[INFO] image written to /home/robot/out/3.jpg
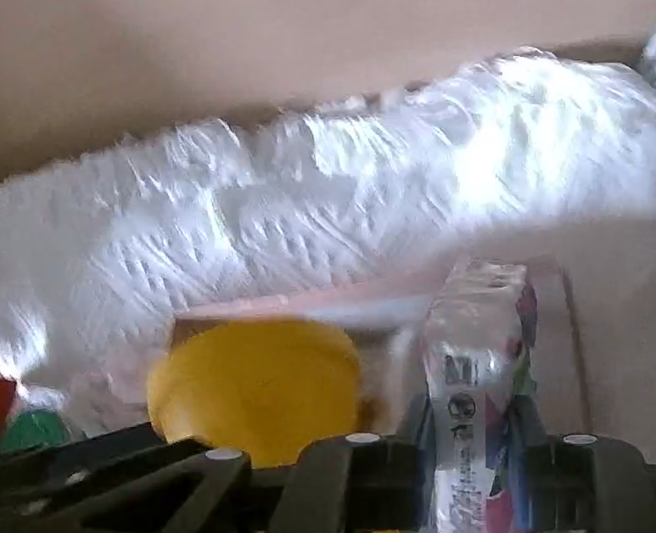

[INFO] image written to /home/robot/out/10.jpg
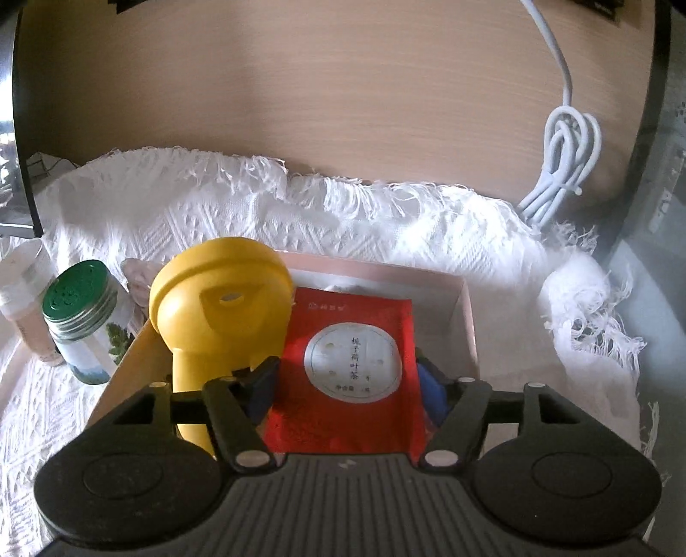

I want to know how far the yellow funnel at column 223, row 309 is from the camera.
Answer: 0.143 m.
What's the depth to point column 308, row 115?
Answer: 0.253 m.
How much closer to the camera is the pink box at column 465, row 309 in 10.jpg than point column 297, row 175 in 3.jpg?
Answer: 0.151 m.
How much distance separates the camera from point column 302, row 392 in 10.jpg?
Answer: 0.122 m.
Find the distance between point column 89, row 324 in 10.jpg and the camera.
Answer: 0.163 m.
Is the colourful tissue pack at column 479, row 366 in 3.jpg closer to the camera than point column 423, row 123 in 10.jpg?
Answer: Yes.
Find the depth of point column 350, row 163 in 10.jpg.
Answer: 0.278 m.
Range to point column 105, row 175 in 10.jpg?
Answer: 0.259 m.
